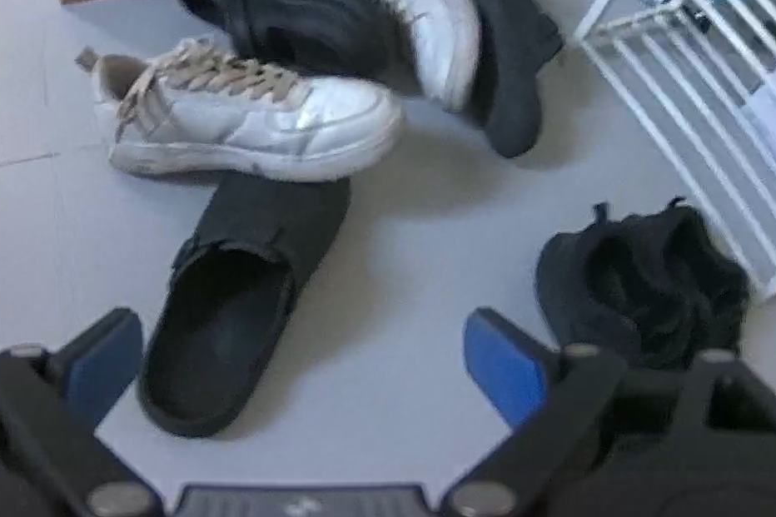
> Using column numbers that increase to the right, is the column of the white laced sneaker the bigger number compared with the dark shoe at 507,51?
No
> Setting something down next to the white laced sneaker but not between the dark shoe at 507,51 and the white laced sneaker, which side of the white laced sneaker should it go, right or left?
Left
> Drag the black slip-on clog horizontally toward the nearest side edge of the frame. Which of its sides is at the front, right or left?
Left
